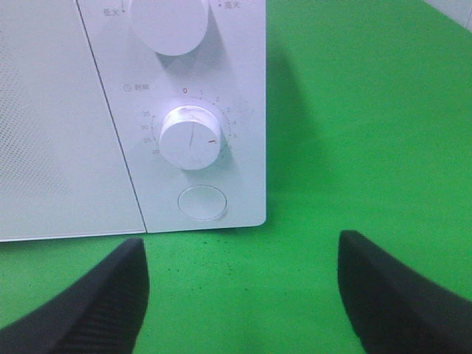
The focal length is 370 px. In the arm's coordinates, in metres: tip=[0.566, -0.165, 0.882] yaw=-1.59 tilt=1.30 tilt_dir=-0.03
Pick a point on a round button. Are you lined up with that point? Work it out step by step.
Round button: pixel (202, 202)
Spot straight below the gripper: below the image
Gap right in the image ≈ -0.018 m
Gap up in the image ≈ 0.126 m
Image right, in the arm's axes = (cos(yaw), sin(yaw)) = (cos(-1.59), sin(-1.59)) = (-0.019, -1.000)
Image up, in the arm's axes = (-sin(yaw), cos(yaw)) = (1.000, -0.019)
Move = gap right × image right + gap up × image up = -0.018 × (-0.019, -1.000) + 0.126 × (1.000, -0.019) = (0.126, 0.016) m
Target = tip + move = (0.566, -0.165) + (0.126, 0.016) = (0.692, -0.149) m
Length of the move = √(0.126² + 0.016²) = 0.127 m
Lined up (within 0.02 m)? 0.127 ≥ 0.02, so no
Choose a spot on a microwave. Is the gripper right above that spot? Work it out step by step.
Microwave: pixel (133, 99)
Spot straight below the gripper: below the image
Gap right in the image ≈ -0.058 m
Gap up in the image ≈ 0.120 m
Image right, in the arm's axes = (cos(yaw), sin(yaw)) = (cos(-1.59), sin(-1.59)) = (-0.019, -1.000)
Image up, in the arm's axes = (-sin(yaw), cos(yaw)) = (1.000, -0.019)
Move = gap right × image right + gap up × image up = -0.058 × (-0.019, -1.000) + 0.120 × (1.000, -0.019) = (0.121, 0.056) m
Target = tip + move = (0.566, -0.165) + (0.121, 0.056) = (0.687, -0.109) m
Length of the move = √(0.121² + 0.056²) = 0.133 m
Lined up (within 0.02 m)? 0.133 ≥ 0.02, so no
